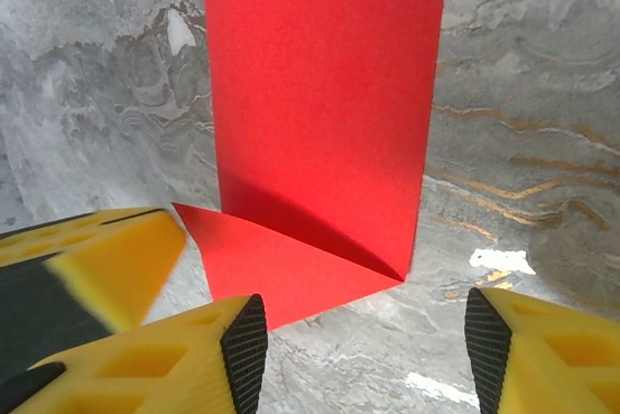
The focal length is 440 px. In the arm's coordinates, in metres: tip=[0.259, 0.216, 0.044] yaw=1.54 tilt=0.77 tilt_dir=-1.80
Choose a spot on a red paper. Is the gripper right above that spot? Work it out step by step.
Red paper: at (325, 2)
Where the gripper would land: (446, 253)
Error right in the image ≈ -0.039 m
Error up in the image ≈ 0.064 m
Image right, in the arm's axes = (cos(yaw), sin(yaw)) = (cos(1.54), sin(1.54)) = (0.031, 1.000)
Image up, in the arm's axes = (-sin(yaw), cos(yaw)) = (-1.000, 0.031)
Move = error right × image right + error up × image up = -0.039 × (0.031, 1.000) + 0.064 × (-1.000, 0.031) = (-0.065, -0.037) m
Goal = tip + move = (0.259, 0.216) + (-0.065, -0.037) = (0.194, 0.179) m
Distance to move = √((-0.065)² + (-0.037)²) = 0.075 m
Lined up (within 0.02 m)? 0.075 ≥ 0.02, so no
